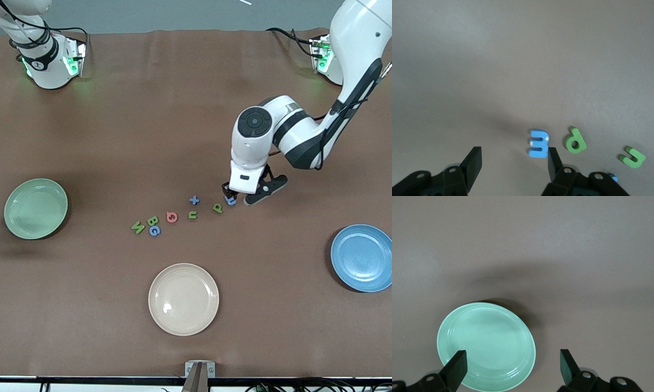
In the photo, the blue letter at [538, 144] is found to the right of the gripper.
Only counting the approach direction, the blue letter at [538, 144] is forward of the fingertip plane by 4.5 centimetres.
